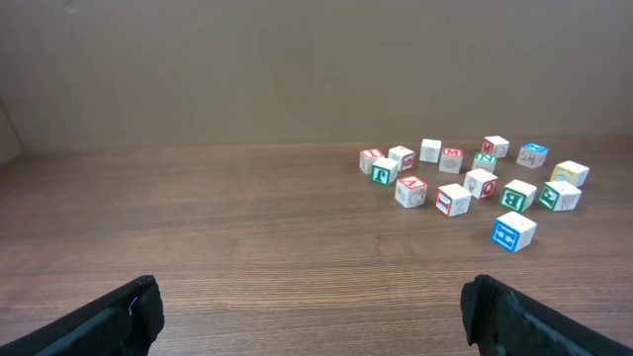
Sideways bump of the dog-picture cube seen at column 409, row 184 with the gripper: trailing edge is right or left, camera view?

left

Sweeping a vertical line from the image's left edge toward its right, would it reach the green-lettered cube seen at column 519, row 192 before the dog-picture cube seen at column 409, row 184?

no

